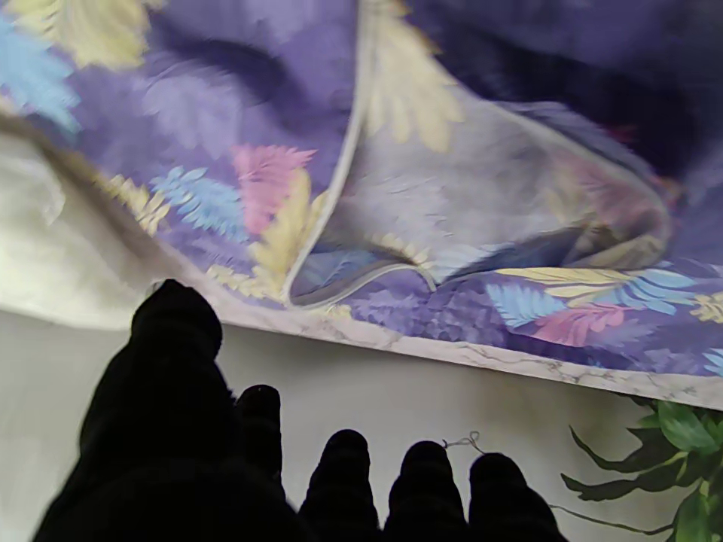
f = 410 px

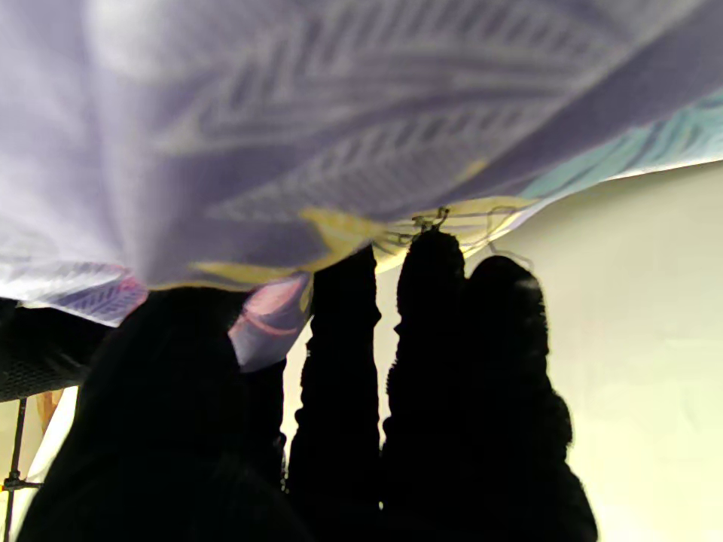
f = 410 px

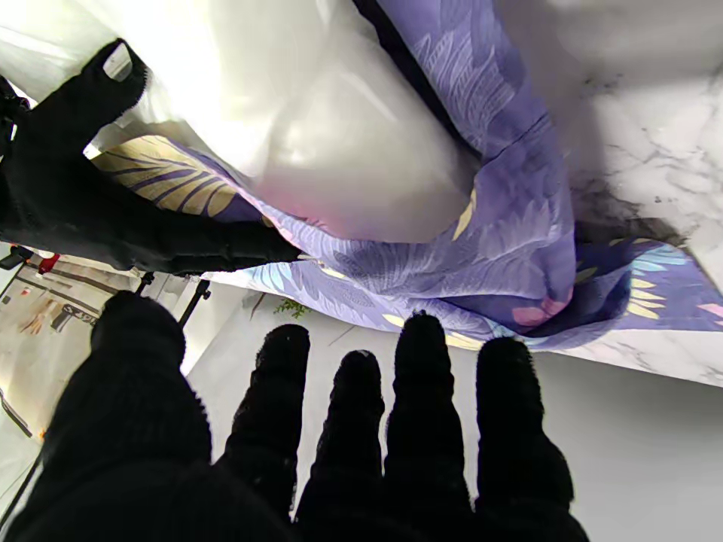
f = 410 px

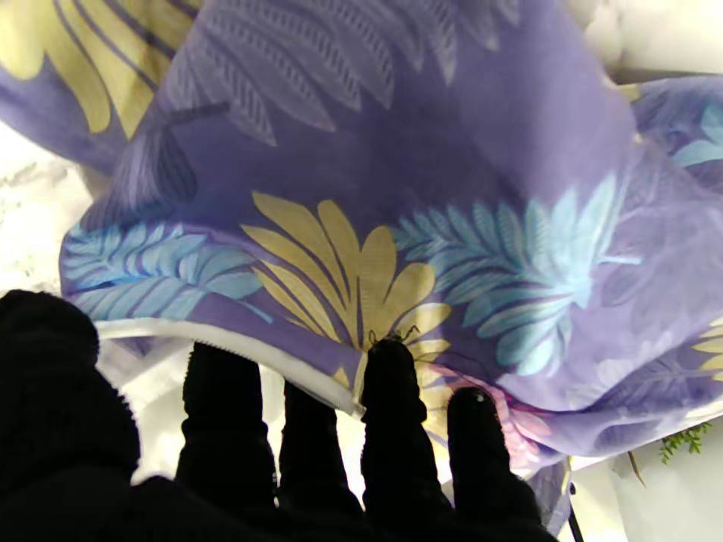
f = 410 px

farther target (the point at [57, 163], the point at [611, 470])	The point at [611, 470].
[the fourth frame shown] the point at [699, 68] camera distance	13.5 cm.
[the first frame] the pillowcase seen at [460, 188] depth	24.8 cm.
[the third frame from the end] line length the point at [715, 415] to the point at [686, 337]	7.3 cm.
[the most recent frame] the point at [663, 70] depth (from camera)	13.5 cm.
